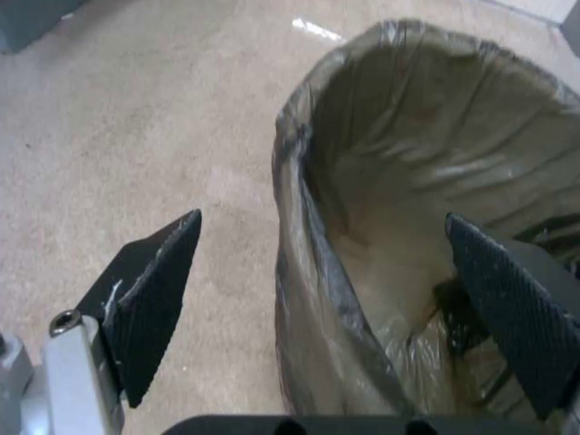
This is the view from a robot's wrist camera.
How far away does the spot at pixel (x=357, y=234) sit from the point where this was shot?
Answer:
About 309 millimeters.
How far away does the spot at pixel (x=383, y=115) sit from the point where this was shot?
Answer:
About 235 millimeters.
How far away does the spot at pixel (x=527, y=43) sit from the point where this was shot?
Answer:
About 839 millimeters.
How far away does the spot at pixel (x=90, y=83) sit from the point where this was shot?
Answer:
About 471 millimeters.
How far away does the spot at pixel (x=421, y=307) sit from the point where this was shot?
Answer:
About 333 millimeters.
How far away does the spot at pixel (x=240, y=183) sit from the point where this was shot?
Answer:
About 442 millimeters.
